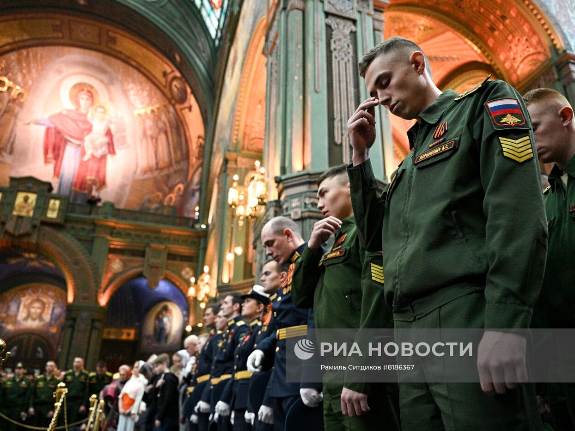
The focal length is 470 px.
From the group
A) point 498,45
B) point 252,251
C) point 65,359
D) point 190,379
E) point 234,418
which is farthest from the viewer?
point 65,359

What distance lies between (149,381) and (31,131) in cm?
1681

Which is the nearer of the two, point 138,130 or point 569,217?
point 569,217

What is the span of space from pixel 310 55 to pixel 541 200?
5.92 metres

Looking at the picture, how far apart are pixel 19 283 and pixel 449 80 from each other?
19058mm

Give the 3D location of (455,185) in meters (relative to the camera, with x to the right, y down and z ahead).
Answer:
(0.45, -0.08, 1.26)

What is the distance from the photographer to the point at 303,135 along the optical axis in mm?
6274

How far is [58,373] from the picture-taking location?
11471 mm

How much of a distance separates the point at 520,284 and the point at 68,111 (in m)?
22.6

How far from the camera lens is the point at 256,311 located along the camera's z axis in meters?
4.33

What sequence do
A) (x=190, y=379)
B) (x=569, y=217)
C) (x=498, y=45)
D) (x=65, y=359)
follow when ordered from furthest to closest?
1. (x=65, y=359)
2. (x=498, y=45)
3. (x=190, y=379)
4. (x=569, y=217)

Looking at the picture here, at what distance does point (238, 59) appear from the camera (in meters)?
12.8

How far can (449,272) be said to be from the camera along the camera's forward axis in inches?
45.8

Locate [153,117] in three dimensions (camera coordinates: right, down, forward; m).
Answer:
(-6.01, -4.43, 21.18)

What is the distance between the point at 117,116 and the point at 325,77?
55.7 feet

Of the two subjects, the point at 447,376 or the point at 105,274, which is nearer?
the point at 447,376

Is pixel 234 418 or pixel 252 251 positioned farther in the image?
pixel 252 251

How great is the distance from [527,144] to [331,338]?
3.73ft

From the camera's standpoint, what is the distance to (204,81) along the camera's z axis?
59.1 feet

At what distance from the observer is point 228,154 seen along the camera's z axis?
1314 centimetres

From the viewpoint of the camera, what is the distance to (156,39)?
19213 mm

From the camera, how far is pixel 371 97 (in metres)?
1.62

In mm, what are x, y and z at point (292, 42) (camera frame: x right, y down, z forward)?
(70, -2495, 6789)
